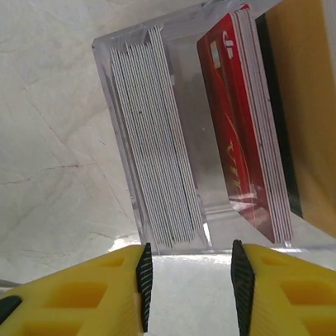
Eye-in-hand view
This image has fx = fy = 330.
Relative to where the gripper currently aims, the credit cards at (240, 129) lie 0.02 meters to the right and 0.02 meters up.
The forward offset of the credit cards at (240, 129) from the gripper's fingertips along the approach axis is 0.05 meters.
